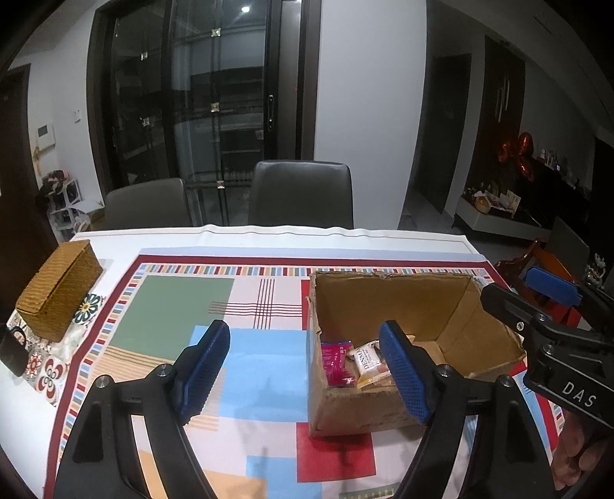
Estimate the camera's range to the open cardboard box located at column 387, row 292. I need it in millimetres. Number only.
276
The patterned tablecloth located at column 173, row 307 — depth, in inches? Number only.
15.3
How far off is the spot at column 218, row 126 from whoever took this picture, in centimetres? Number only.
117.1
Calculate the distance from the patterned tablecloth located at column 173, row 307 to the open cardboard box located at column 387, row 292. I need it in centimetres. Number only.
36.9
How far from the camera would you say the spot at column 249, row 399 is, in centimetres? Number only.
27.2
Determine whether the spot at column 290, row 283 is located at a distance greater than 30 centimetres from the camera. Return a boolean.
True
